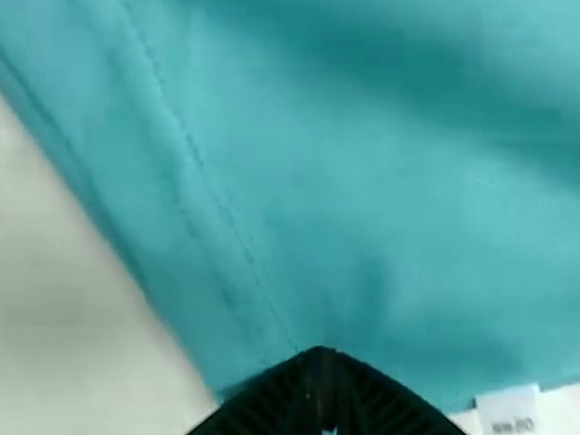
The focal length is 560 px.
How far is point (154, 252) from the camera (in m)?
0.112
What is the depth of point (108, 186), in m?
0.106
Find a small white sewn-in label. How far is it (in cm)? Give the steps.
Position in the image: (508, 418)
Edges: (478, 420), (535, 406)
Size in the image = √((535 − 478)² + (420 − 406)²) = 59 px
Physical size ≈ 1.4 cm
Depth = focal length × physical size ÷ size in the image = 560 × 1.4 ÷ 59 = 13.3 cm
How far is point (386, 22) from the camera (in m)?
0.098
